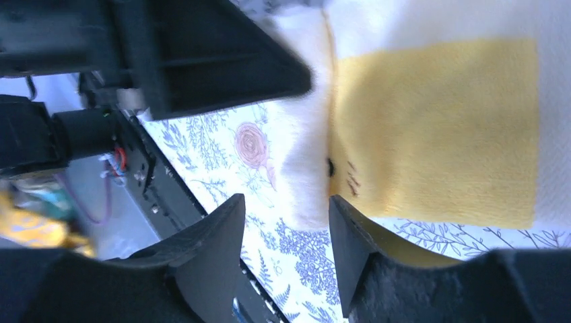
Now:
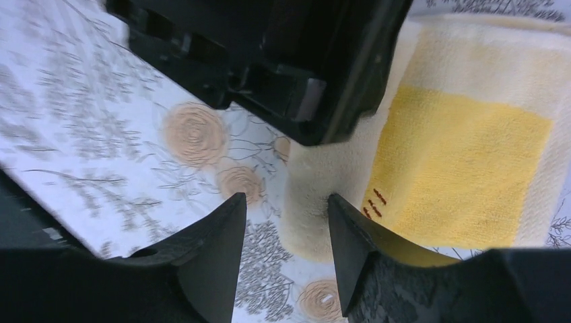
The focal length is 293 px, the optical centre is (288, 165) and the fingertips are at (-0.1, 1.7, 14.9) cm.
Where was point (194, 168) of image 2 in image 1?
[254, 169]
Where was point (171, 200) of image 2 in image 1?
[248, 194]
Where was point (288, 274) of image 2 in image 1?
[331, 259]
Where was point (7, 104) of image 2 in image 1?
[178, 144]
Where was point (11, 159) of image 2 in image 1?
[184, 174]
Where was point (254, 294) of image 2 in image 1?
[312, 275]
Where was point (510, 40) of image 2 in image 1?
out of view
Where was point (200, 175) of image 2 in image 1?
[259, 174]
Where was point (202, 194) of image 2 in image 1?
[262, 188]
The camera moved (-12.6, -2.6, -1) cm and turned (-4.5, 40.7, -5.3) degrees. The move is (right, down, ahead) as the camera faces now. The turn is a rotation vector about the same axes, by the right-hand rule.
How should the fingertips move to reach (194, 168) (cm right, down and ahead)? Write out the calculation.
Match in image 1: (254, 169)
Lens distortion: small
Corrected for the turn = (254, 169) rotated by (4.5, -40.7, 5.3) degrees = (-29, 123)
Disparity in x = -29 − 194 = -223 px
Pixels from centre = -29 − 288 = -317 px
Depth = (focal length × move right − pixels from centre × move ahead) / disparity = (293 × (-12.6) − (-317) × (-1)) / (-223) = (-3691.8 − 317) / (-223) = -4008.8 / (-223) = 18.0 cm
Right of the camera = (x − centre x) × depth / focal length = (194 − 288) × 18.0 / 293 = -5.8 cm
Down from the camera = (y − centre y) × depth / focal length = (168 − 165) × 18.0 / 293 = 0.2 cm
From the fingertips = (right, down, depth) − fingertips = (-5.8, 0.2, 18.0) − (-0.1, 1.7, 14.9) = (-5.7, -1.5, 3.1) cm
Would the fingertips close on that exact spot? no
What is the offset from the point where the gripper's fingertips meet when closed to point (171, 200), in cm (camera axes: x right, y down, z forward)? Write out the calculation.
Match in image 1: (248, 194)
Lens distortion: small
Corrected for the turn = (248, 194) rotated by (4.5, -40.7, 5.3) degrees = (-45, 159)
Disparity in x = -45 − 171 = -216 px
Pixels from centre = -45 − 288 = -333 px
Depth = (focal length × move right − pixels from centre × move ahead) / disparity = (293 × (-12.6) − (-333) × (-1)) / (-216) = (-3691.8 − 333) / (-216) = -4024.8 / (-216) = 18.6 cm
Right of the camera = (x − centre x) × depth / focal length = (171 − 288) × 18.6 / 293 = -7.4 cm
Down from the camera = (y − centre y) × depth / focal length = (200 − 165) × 18.6 / 293 = 2.2 cm
From the fingertips = (right, down, depth) − fingertips = (-7.4, 2.2, 18.6) − (-0.1, 1.7, 14.9) = (-7.3, 0.5, 3.7) cm
Would the fingertips close on that exact spot? no
